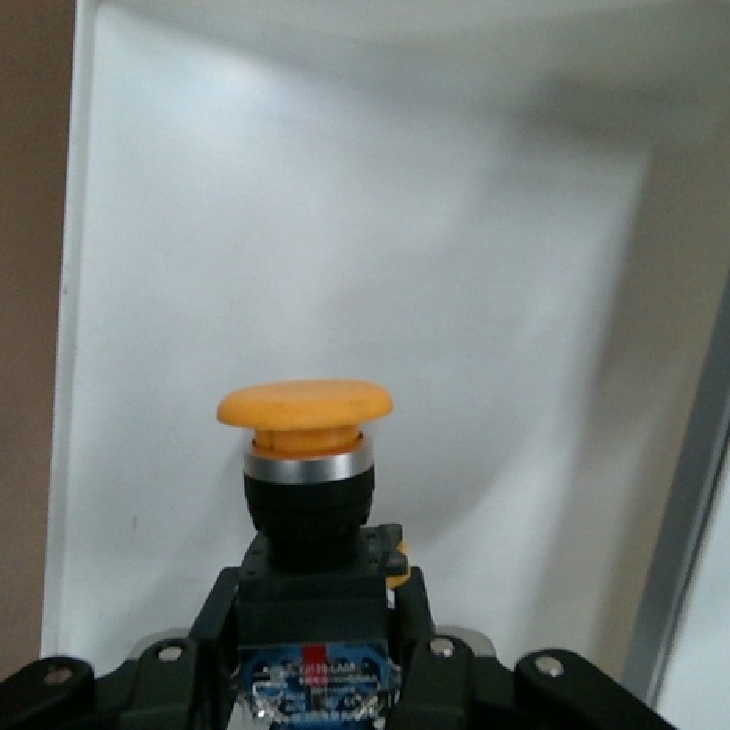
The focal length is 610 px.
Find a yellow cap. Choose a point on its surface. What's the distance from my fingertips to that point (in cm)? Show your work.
Where the fingertips would meet: at (319, 597), depth ≈ 16.4 cm
Yellow cap: at (299, 418), depth ≈ 12.9 cm
Ahead = object depth - fingertip depth = 12.9 - 16.4 = -3.5 cm
Right of the fingertips ≈ -0.2 cm
Down from the fingertips ≈ -5.1 cm
Straight-line distance = √(ahead² + right² + down²) = √((-3.5)² + (-0.2)² + (-5.1)²) = 6.2 cm
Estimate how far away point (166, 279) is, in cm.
16.8
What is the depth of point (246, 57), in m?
0.15
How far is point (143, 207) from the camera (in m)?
0.16
